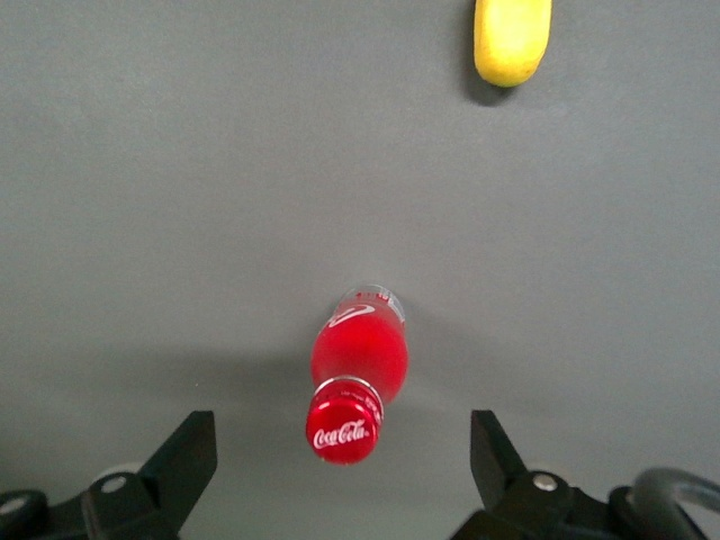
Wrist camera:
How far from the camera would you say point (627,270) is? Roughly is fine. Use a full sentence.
The range from the camera to point (627,270) is 13 inches.
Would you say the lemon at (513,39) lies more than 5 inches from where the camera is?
Yes.
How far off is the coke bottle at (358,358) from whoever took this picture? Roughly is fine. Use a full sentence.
The depth of the coke bottle at (358,358) is 8 inches.
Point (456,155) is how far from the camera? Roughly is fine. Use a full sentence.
The camera is separated from point (456,155) by 13 inches.
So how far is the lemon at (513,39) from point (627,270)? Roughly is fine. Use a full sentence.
The lemon at (513,39) and point (627,270) are 7 inches apart.
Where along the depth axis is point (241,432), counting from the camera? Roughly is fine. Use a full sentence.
The depth of point (241,432) is 14 inches.
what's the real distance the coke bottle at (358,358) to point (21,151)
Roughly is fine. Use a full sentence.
The straight-line distance between the coke bottle at (358,358) and point (21,151) is 13 inches.
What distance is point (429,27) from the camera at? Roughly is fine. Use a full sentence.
Point (429,27) lies at roughly 12 inches from the camera.
